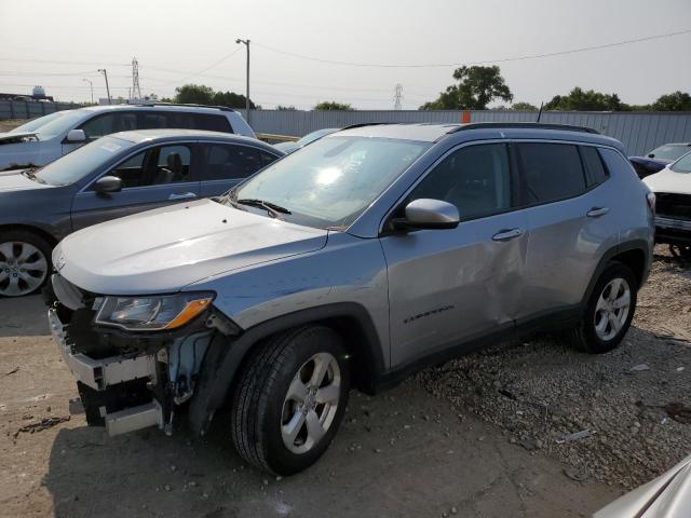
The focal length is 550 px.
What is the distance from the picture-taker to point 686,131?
22219 mm

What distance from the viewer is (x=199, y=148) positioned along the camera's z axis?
20.0 feet

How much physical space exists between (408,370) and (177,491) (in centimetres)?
133

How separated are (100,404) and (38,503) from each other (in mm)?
563

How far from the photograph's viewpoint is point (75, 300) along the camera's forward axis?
2.68m

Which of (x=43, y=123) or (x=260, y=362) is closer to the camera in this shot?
(x=260, y=362)

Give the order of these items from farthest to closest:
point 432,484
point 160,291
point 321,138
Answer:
1. point 321,138
2. point 432,484
3. point 160,291

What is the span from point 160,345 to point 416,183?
159 centimetres

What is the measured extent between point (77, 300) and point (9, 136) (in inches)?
273

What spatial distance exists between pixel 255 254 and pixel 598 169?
295 cm

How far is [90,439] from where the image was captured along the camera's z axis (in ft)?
9.93

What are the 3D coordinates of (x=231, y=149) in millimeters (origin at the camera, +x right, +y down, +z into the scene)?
(-1306, -1257, 6344)

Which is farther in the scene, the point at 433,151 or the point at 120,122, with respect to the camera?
the point at 120,122

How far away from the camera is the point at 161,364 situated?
8.02 feet

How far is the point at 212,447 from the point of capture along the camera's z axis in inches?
118

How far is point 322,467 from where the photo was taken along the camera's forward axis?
2896 mm

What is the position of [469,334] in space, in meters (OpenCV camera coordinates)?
(0.75, 0.46, 3.37)

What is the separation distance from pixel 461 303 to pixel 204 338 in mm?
1515

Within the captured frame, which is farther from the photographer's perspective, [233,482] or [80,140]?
[80,140]

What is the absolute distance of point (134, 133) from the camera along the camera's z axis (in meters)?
6.21

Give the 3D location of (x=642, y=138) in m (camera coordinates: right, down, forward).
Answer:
(12.56, -5.08, 23.36)

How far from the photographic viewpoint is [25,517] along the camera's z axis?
243 cm

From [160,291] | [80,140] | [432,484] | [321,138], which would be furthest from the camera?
[80,140]
